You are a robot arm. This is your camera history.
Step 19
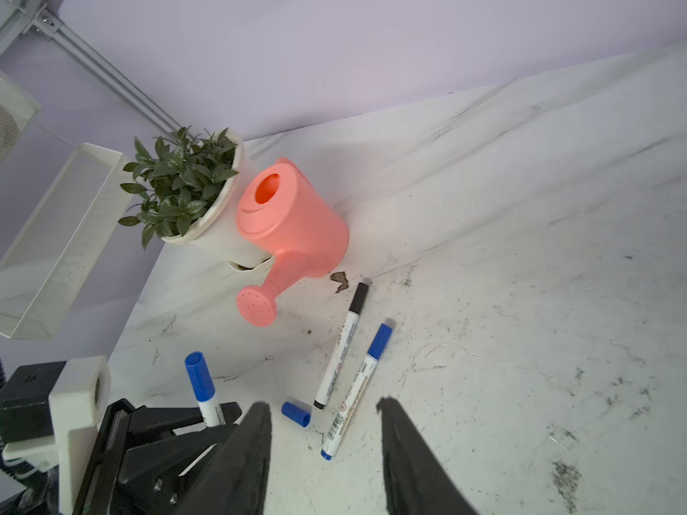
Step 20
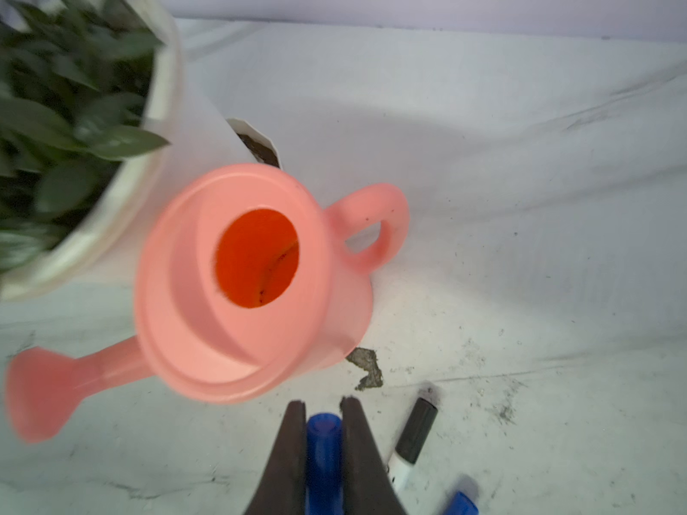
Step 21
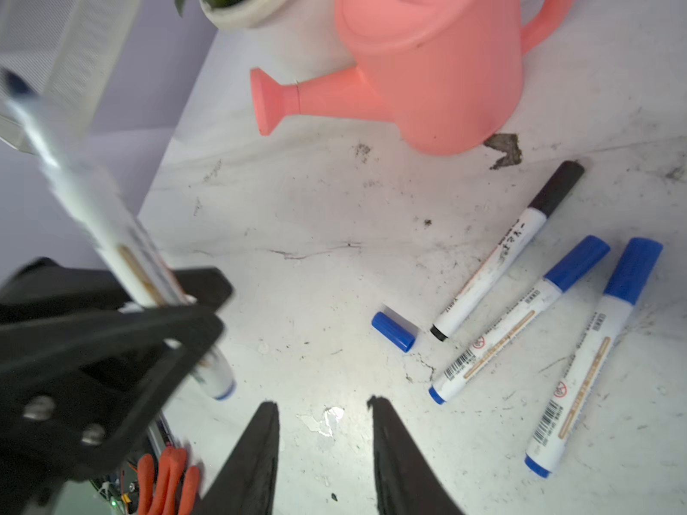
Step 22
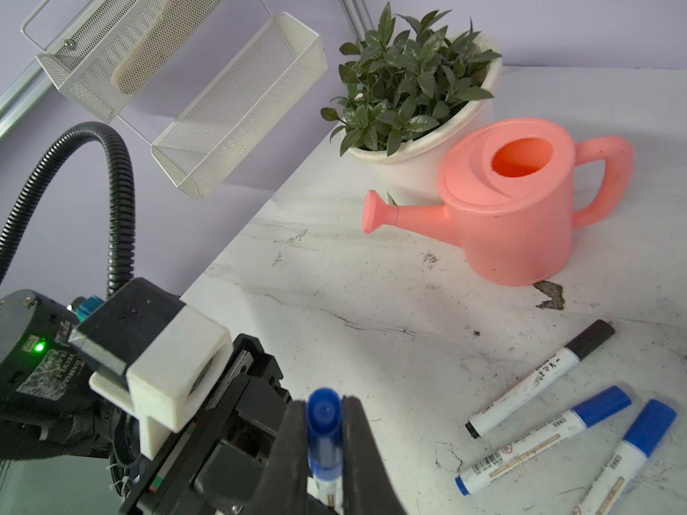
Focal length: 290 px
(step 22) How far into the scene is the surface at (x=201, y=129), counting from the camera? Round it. About 21 inches.
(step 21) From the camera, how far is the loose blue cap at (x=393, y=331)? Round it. 9 inches, roughly.
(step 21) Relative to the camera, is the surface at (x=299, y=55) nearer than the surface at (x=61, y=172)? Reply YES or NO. NO
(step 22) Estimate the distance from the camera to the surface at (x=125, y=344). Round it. Somewhere near 4 inches.
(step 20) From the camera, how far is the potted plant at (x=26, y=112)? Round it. The depth is 3 inches.
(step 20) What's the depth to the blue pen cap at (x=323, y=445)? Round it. Roughly 3 inches from the viewpoint.
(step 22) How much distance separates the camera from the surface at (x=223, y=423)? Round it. Estimated at 6 inches.
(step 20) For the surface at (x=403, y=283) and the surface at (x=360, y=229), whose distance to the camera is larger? It would be the surface at (x=403, y=283).
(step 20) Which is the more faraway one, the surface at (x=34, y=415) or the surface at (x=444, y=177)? The farther one is the surface at (x=444, y=177).
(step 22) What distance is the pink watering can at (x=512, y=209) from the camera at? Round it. It's 9 inches away.
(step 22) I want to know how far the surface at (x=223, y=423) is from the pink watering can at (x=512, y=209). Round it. I get 9 inches.
